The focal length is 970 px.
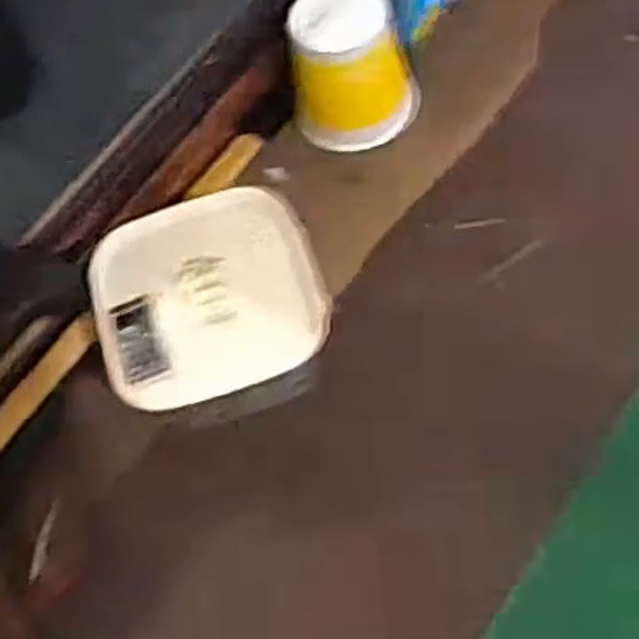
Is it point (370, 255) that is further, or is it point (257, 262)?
point (370, 255)

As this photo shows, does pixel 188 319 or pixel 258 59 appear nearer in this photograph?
pixel 188 319

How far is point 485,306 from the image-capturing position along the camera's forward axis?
54.0cm

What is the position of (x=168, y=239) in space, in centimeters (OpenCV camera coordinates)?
(-8.1, -4.3, 51.5)

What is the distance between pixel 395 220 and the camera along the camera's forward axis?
570mm

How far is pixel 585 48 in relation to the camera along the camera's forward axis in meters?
0.60

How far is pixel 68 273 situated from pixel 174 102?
11.1 cm

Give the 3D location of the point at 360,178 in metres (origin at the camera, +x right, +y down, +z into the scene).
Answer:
(0.024, -0.086, 0.587)

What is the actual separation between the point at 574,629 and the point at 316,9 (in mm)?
346

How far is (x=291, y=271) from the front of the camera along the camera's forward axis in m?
0.50

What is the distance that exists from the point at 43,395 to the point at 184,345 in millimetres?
101

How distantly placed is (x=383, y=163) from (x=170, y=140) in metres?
0.14

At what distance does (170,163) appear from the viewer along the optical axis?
0.54 meters

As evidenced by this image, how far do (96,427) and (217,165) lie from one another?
7.02 inches

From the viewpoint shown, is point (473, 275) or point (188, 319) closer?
point (188, 319)

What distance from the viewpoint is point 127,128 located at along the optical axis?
500 mm

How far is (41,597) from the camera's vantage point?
505 mm

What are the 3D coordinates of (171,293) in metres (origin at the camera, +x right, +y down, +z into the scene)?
(-0.077, -0.014, 0.501)

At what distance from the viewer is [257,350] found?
1.586 feet

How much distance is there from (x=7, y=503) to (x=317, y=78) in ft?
0.95

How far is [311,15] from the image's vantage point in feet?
1.77
